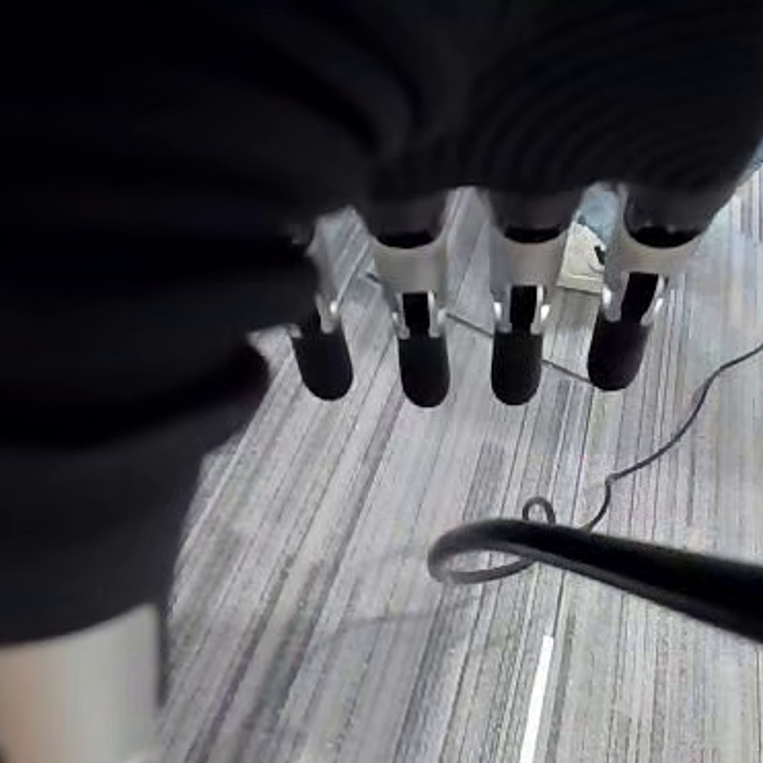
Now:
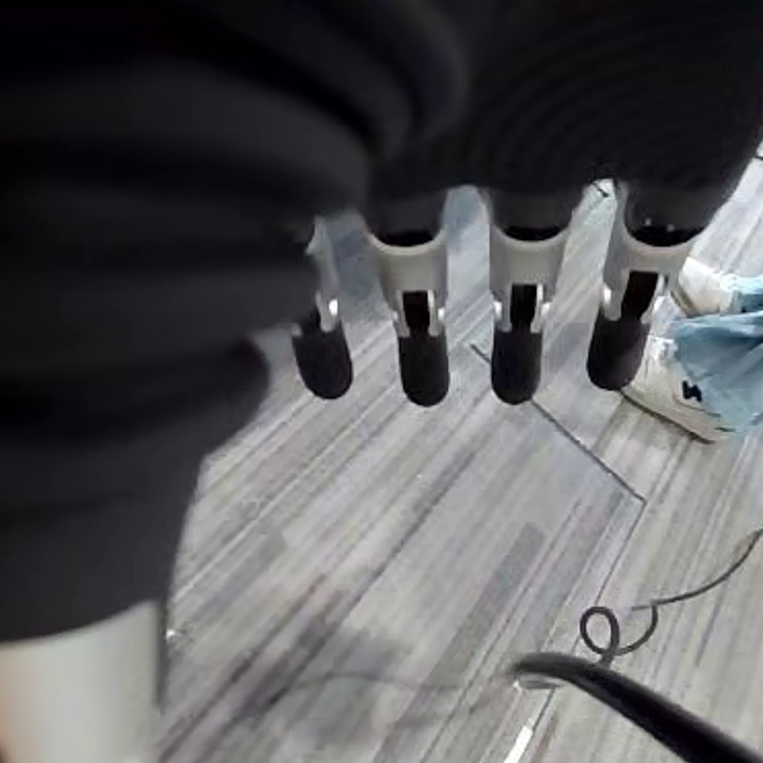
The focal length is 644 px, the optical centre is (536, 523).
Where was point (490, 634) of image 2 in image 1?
hidden
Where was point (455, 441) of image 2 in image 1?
hidden
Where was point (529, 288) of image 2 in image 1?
on the gripper
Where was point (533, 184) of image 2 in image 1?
on the gripper
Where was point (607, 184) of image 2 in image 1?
on the gripper
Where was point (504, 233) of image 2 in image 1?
on the gripper
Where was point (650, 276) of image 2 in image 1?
on the gripper
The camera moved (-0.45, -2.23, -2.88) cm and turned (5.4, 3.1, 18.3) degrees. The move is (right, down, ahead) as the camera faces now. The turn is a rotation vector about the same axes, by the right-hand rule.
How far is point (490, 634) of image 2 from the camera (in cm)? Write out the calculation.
Same point in image 1: hidden, so can't triangulate
Estimated depth ≈ 64.8 cm
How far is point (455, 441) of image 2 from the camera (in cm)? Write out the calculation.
Same point in image 1: hidden, so can't triangulate
Estimated depth ≈ 78.7 cm
